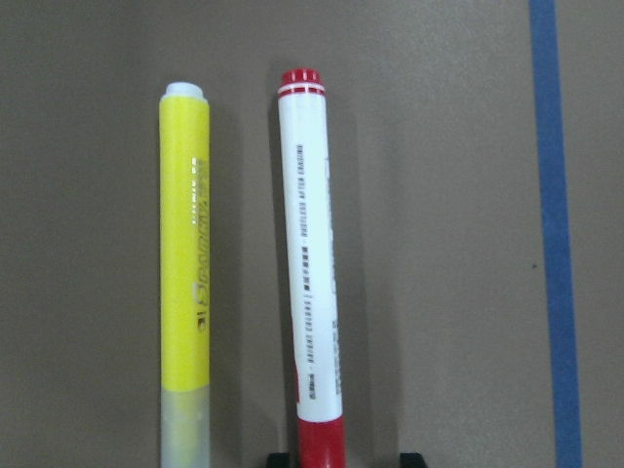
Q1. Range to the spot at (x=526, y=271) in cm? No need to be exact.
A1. 16

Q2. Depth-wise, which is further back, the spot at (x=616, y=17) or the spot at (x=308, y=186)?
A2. spot at (x=616, y=17)

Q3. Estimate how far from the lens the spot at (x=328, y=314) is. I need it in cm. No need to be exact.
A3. 14

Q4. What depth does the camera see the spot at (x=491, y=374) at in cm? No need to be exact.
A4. 16

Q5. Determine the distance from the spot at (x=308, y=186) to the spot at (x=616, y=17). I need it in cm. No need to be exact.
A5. 13

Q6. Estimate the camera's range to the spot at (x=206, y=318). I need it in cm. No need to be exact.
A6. 15

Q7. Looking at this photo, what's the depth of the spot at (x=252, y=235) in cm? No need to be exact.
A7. 16

